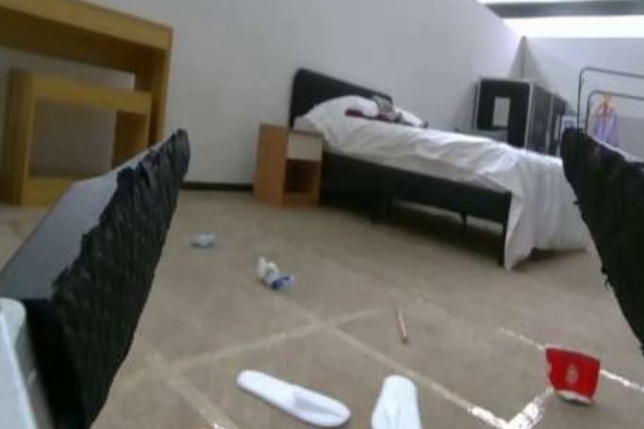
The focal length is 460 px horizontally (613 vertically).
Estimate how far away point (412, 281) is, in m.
2.03
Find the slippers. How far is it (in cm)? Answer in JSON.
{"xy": [293, 399], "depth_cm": 97.5}
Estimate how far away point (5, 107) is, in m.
2.33
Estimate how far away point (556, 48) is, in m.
7.09
